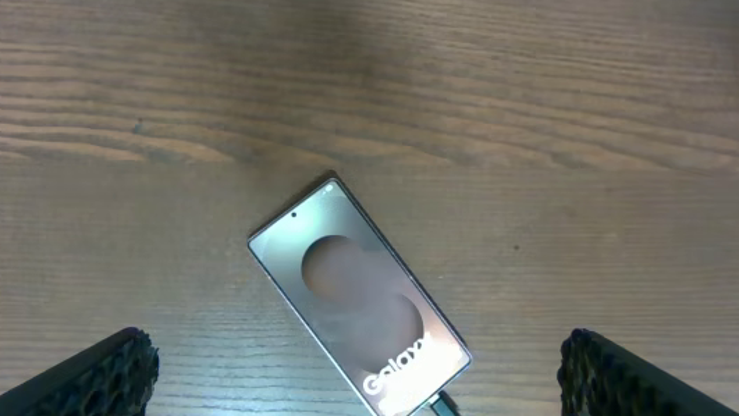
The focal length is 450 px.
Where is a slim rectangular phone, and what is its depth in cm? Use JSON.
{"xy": [380, 329], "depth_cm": 31.0}
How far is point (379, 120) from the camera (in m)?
0.338
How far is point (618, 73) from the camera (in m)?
0.373
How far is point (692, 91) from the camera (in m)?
0.381
